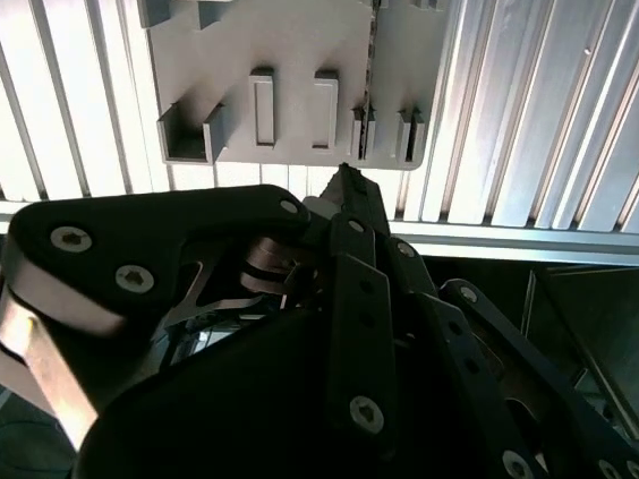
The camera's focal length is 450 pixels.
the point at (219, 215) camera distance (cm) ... 10.0
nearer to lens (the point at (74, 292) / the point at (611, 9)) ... point at (74, 292)
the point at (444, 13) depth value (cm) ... 30.1
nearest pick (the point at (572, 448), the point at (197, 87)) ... point at (572, 448)
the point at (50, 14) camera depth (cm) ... 31.5
